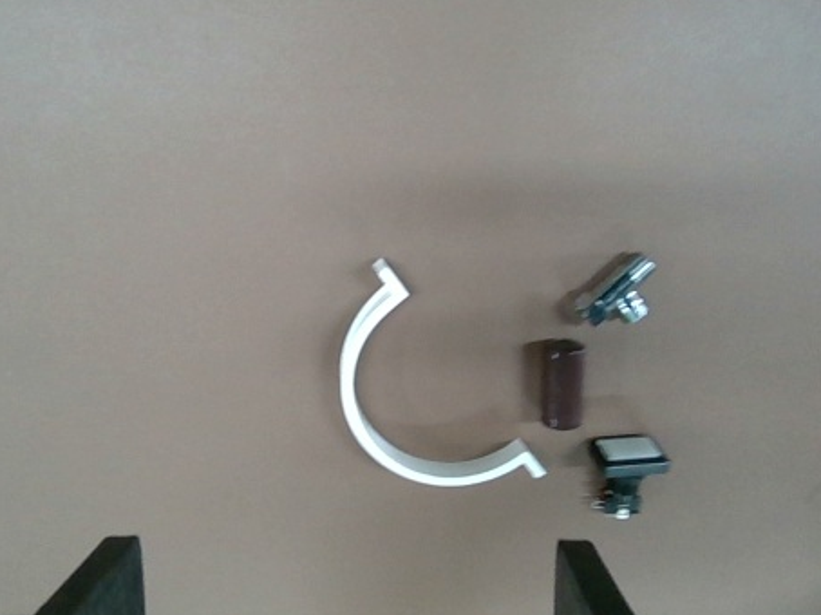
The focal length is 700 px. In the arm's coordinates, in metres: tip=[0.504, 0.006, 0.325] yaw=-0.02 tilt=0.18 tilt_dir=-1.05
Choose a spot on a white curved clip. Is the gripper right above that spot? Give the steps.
White curved clip: pixel (469, 473)
Going straight down, the gripper lands at: (332, 290)
Offset right in the picture ≈ 0.095 m
Offset up in the picture ≈ -0.139 m
Picture right, in the arm's axes = (cos(yaw), sin(yaw)) = (cos(-0.02), sin(-0.02)) = (1.000, -0.020)
Picture up, in the arm's axes = (-sin(yaw), cos(yaw)) = (0.020, 1.000)
Move = offset right · picture right + offset up · picture up = 0.095 · (1.000, -0.020) + (-0.139) · (0.020, 1.000) = (0.092, -0.141) m
Target = tip + move = (0.504, 0.006) + (0.092, -0.141) = (0.596, -0.135) m
Length of the move = √(0.092² + (-0.141)²) = 0.168 m
Lined up (within 0.02 m)? 0.168 ≥ 0.02, so no
